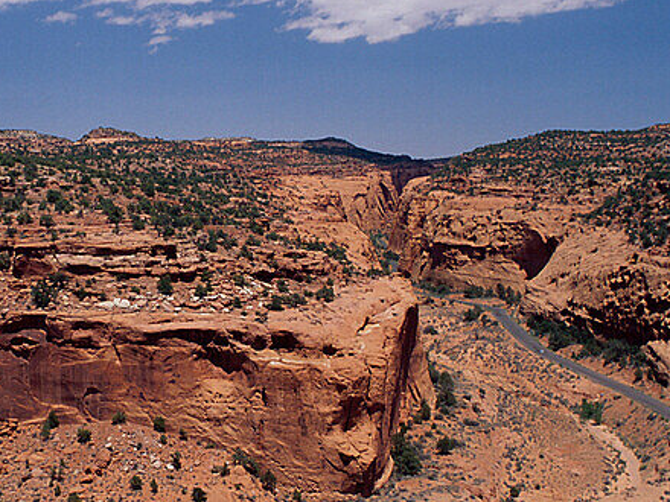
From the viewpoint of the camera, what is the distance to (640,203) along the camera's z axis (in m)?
50.1

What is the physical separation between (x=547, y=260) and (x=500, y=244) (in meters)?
4.37

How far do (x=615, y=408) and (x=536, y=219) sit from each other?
25096mm

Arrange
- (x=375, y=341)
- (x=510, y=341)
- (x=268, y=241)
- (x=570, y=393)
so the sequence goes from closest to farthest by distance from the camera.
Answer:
(x=375, y=341)
(x=268, y=241)
(x=570, y=393)
(x=510, y=341)

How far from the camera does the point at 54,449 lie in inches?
732

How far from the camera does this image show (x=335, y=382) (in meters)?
19.4

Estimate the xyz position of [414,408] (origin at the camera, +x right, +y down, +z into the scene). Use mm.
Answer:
(2379, 5027, 26121)

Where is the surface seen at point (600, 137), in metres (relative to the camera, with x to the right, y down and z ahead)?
(24.26, -10.45, 83.20)

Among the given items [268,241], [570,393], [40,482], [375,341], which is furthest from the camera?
[570,393]

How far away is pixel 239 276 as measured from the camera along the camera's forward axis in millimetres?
22111

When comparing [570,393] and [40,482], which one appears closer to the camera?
[40,482]

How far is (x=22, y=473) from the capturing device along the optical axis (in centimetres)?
1799

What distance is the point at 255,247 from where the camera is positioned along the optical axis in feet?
79.4

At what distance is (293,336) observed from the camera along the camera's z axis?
64.6 ft

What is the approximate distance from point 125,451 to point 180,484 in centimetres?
161

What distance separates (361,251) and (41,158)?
1443cm

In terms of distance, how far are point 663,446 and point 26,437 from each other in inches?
908

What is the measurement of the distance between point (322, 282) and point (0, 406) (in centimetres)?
992

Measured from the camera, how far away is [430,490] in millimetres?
22508

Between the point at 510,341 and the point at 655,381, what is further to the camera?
the point at 510,341

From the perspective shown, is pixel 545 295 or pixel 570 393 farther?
pixel 545 295

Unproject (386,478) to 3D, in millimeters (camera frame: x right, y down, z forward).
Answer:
(1283, 6204, 22153)

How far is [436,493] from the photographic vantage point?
2249 centimetres
